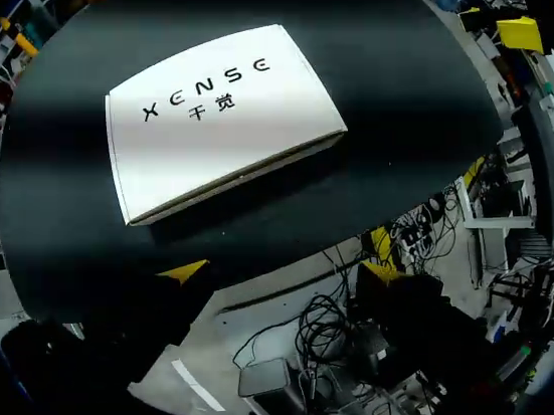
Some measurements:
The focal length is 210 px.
Am I right that the surface at (259, 166) is closer to the camera than the surface at (412, 32), or not? yes
Say the depth of the white box located at (253, 149). (Unit: m) Number only. 0.151
At what distance from the camera does the surface at (262, 211) appear? (Unit: m) Number only. 0.190
How far does the surface at (363, 185) sit from the white box located at (253, 149)? (Unit: m) Number only. 0.116
depth of the surface at (317, 96)
(Unit: m) Number only. 0.157
Can you tell me which is farther away, the surface at (363, 185) or the surface at (193, 100)? surface at (363, 185)
Where along the depth axis is the surface at (128, 197), counting from the camera? (Unit: m) Number only. 0.142
How far from the surface at (193, 100) is the surface at (317, 96)? (Unit: m) Number only. 0.104
